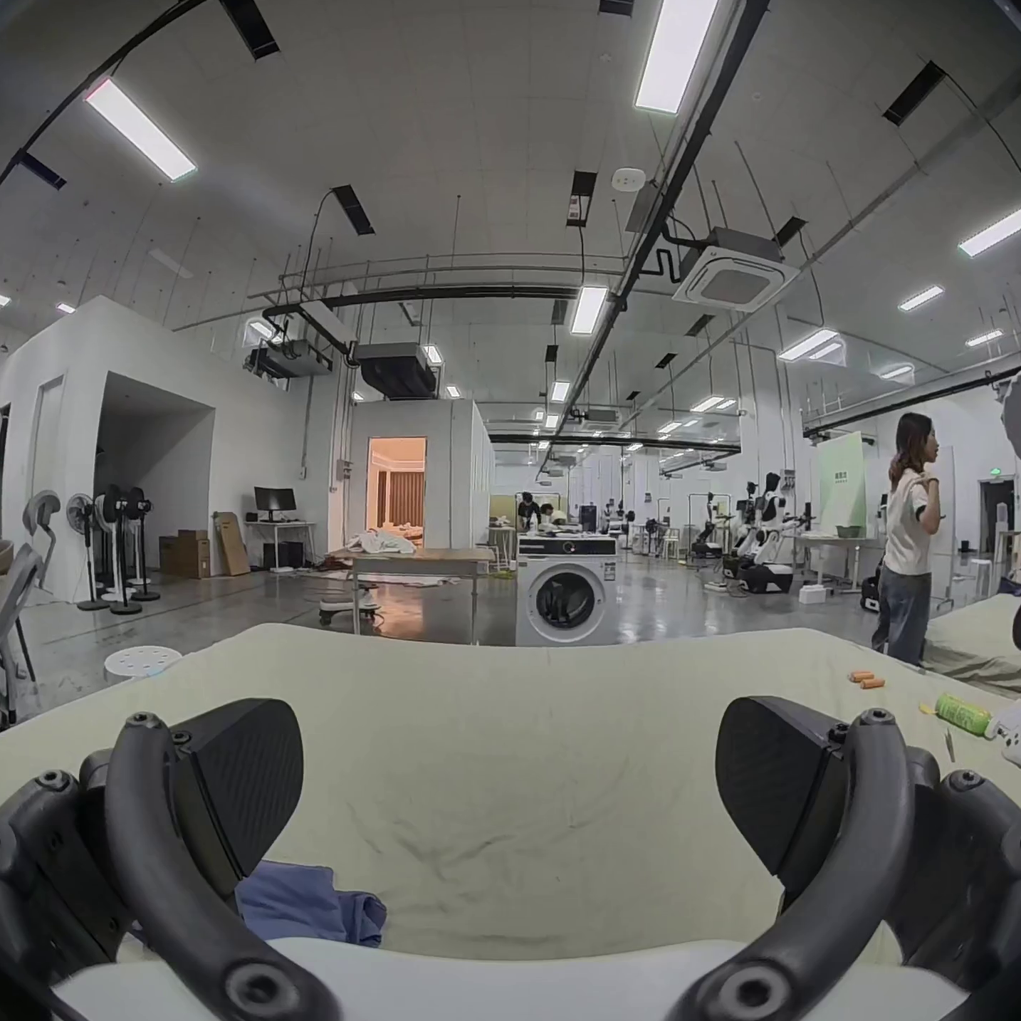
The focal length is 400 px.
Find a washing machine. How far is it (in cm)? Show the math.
Position in the image: (567, 576)
Edges: (517, 589), (616, 589)
Apparent size = 616 - 517 = 99 px
True size ≈ 59.9 cm
Depth = focal length × true size / apparent size = 400 × 59.9 / 99 = 242.0 cm
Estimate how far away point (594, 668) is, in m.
1.024
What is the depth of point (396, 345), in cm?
587.8
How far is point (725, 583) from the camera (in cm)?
531.4
